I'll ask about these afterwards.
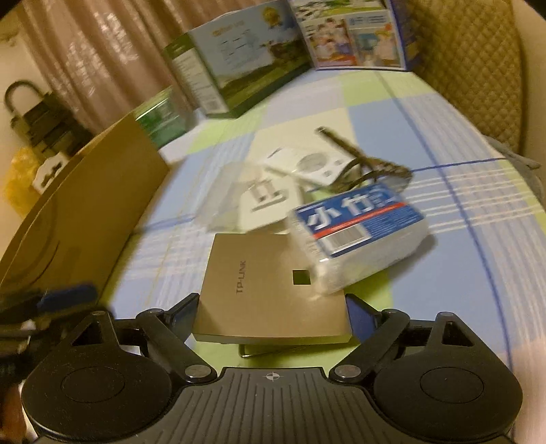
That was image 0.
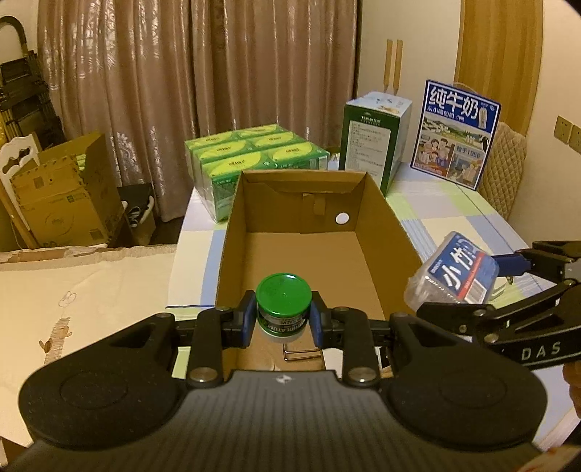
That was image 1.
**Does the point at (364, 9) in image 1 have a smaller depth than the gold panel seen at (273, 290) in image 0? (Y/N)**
N.

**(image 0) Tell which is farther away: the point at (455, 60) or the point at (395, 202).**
The point at (455, 60).

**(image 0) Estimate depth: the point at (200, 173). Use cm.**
36 cm.

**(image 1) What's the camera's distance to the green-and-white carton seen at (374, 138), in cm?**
53 cm.

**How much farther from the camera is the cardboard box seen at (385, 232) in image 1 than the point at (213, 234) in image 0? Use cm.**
10 cm.

